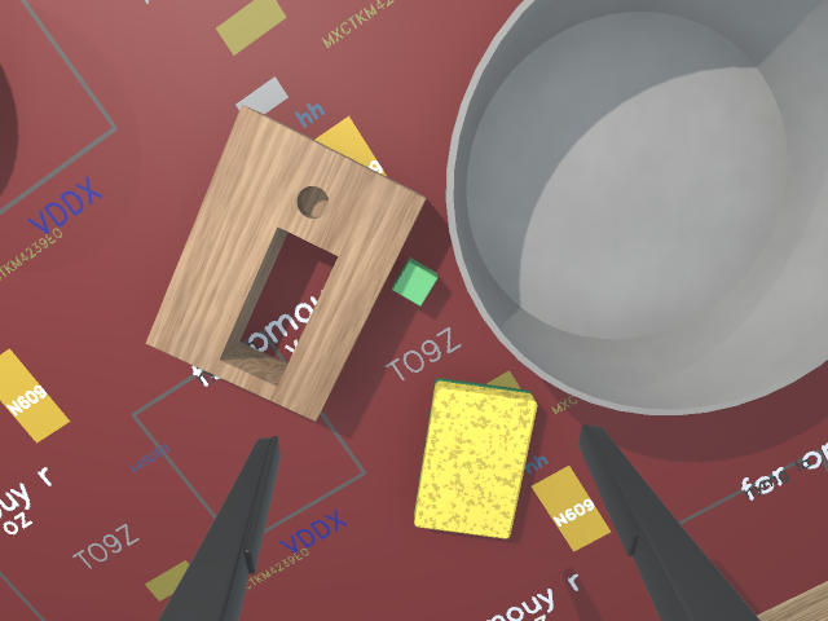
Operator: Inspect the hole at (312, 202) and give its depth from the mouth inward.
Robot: ~1.5cm
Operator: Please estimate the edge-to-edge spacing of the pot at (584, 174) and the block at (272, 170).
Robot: ~1.5cm
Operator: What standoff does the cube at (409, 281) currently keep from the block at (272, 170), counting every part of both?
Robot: ~0.7cm
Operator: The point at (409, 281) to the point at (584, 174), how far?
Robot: ~13.6cm
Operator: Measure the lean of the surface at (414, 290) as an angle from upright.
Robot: ~90 deg
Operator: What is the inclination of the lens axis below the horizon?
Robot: ~77 deg
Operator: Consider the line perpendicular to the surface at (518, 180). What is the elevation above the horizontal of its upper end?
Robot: ~90 deg
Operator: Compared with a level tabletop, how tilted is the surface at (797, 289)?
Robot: ~80 deg
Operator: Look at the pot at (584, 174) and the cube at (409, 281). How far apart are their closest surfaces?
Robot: ~2.4cm
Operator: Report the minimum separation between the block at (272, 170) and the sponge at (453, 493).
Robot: ~6.6cm
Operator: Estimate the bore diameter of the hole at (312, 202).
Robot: ~2.0cm
